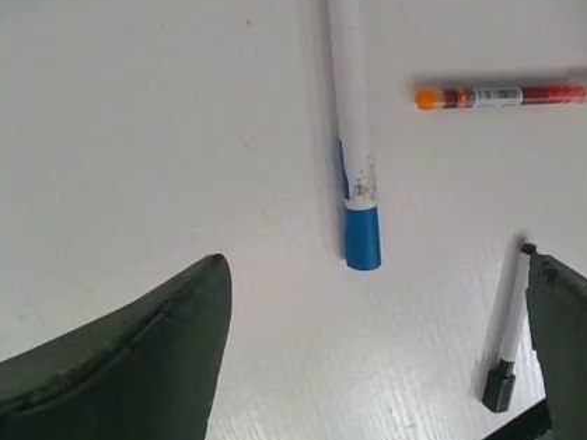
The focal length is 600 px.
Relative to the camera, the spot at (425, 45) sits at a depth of 273 mm.
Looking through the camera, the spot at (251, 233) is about 271 mm away.
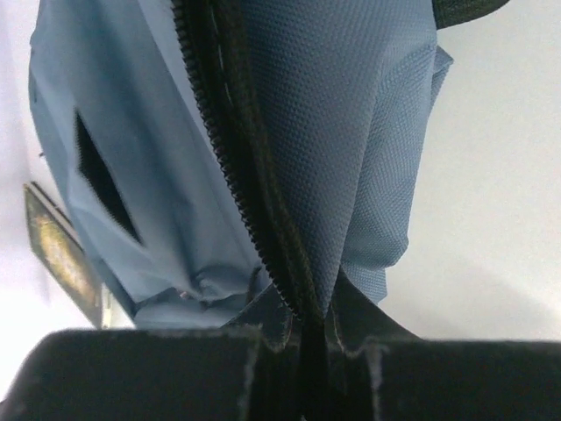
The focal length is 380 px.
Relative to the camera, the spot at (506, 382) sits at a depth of 29 mm.
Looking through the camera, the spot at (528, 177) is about 178 mm away.
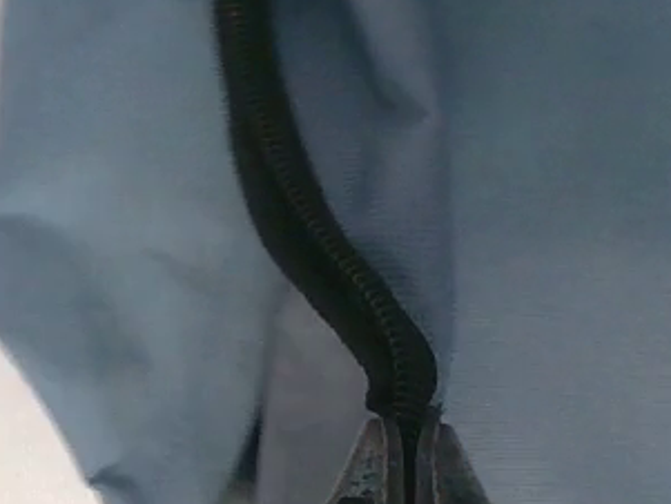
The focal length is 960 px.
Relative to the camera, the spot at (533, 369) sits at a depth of 188 mm.
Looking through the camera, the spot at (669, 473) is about 188 mm away.
